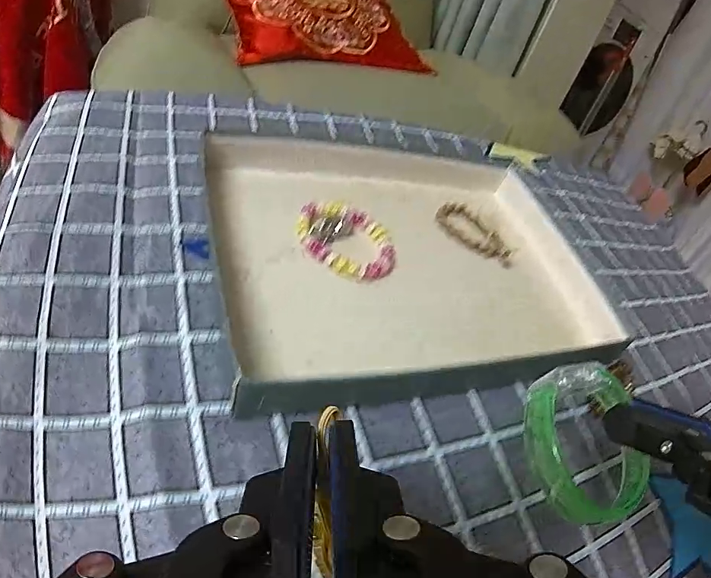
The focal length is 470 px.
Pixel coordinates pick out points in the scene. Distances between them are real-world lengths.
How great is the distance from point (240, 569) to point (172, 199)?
28.3cm

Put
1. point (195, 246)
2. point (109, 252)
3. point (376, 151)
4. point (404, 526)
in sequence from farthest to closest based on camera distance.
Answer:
point (376, 151) > point (195, 246) > point (109, 252) > point (404, 526)

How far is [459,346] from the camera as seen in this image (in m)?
0.29

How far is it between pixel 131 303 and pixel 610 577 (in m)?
0.32

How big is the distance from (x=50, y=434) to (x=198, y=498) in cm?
7.6

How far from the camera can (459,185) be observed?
42.6 centimetres

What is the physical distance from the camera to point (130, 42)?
0.60m

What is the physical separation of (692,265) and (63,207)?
2.60 metres

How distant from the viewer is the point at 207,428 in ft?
0.67

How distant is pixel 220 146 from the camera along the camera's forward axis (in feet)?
1.07

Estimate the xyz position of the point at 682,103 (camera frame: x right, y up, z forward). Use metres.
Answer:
(1.681, 0.965, 1.834)

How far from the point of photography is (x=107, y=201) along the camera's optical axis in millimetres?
279

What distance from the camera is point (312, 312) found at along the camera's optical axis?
267mm

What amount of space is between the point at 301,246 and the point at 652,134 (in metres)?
2.49

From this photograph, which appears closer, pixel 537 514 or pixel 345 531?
pixel 345 531

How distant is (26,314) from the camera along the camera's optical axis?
20.2 cm

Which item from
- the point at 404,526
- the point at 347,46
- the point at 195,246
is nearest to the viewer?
the point at 404,526

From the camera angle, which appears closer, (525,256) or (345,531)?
(345,531)

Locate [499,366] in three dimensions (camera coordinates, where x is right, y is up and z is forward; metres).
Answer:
(0.080, -0.042, 0.249)

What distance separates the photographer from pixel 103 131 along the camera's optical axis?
1.088ft

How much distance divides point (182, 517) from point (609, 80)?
187.1 cm

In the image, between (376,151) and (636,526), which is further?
(376,151)

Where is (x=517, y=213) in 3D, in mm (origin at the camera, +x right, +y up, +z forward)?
(154, 72, 424)
